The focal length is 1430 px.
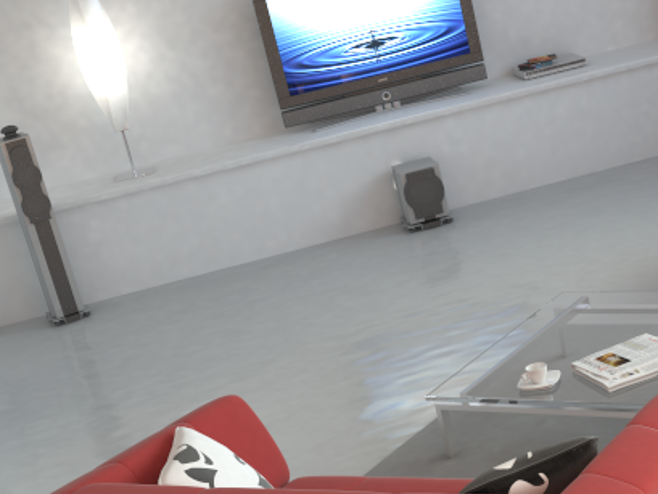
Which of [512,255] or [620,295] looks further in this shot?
[512,255]

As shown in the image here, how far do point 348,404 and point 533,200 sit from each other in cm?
310

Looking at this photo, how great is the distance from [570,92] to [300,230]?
1.94 meters

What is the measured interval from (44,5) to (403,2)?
2208 mm

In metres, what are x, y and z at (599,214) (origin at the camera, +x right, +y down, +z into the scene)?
(1.57, -0.19, 8.24)

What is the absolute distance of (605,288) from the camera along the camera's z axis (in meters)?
6.91

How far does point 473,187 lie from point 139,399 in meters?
3.06

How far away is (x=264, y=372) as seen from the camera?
273 inches

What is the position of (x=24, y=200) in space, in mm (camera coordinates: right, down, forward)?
(-1721, -256, 8496)

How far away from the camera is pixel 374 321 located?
731 centimetres

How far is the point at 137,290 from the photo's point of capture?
9053 mm

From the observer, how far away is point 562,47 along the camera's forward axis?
9670 millimetres

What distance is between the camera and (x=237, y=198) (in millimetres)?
9009

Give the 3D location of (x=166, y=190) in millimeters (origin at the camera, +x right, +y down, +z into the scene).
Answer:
(-977, -335, 8949)

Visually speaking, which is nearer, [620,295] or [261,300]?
[620,295]

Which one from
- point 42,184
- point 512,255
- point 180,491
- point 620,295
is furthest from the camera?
point 42,184

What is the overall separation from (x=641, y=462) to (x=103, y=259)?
6001 mm

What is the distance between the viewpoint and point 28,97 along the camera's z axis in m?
9.32

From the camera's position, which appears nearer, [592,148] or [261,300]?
[261,300]

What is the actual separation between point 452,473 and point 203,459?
1.37 meters

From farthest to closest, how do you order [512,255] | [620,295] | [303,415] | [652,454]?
[512,255]
[303,415]
[620,295]
[652,454]

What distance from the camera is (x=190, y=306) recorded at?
27.6ft

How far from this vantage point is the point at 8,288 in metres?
8.96
